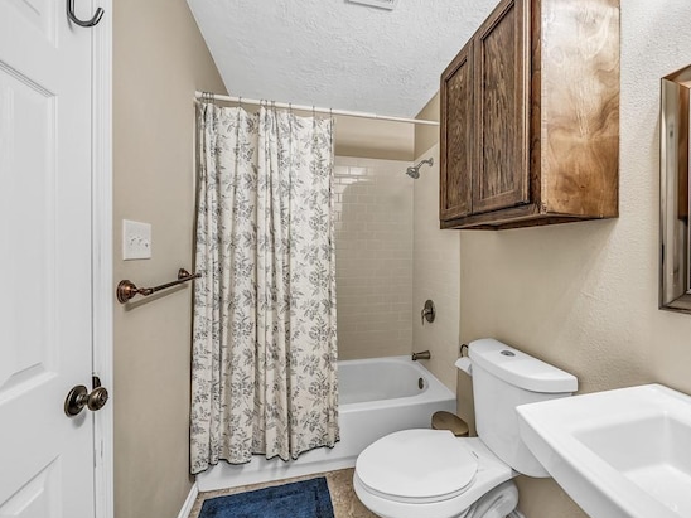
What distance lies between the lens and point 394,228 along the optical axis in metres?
2.63

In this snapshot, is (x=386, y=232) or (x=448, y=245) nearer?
(x=448, y=245)

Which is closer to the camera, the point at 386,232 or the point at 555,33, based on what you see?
the point at 555,33

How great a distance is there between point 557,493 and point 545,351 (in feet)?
1.67

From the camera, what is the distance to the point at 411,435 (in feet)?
4.57

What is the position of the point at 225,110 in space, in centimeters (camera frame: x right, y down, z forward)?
(-60, -75, 166)

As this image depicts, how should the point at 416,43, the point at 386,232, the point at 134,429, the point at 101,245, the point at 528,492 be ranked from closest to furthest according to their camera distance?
1. the point at 101,245
2. the point at 134,429
3. the point at 528,492
4. the point at 416,43
5. the point at 386,232

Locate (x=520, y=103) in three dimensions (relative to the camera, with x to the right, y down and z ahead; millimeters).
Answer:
(522, -461, 915)

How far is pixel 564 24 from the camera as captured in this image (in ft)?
2.87

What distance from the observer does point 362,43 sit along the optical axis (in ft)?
5.28

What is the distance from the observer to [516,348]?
1359 millimetres

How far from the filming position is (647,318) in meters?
0.85

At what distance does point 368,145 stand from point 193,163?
1425 mm

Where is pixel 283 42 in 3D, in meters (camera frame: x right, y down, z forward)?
(-0.31, -1.09, 1.63)

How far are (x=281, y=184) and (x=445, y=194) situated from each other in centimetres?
83

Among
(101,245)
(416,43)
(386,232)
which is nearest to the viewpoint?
(101,245)

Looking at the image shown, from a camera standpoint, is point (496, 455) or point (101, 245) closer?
point (101, 245)

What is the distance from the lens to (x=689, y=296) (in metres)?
0.74

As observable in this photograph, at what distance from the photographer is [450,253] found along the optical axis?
198 cm

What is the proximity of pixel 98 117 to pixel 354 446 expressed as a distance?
1.85 m

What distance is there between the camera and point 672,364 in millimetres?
785

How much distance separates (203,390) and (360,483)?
2.85 ft

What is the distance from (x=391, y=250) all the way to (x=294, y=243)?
1144 millimetres
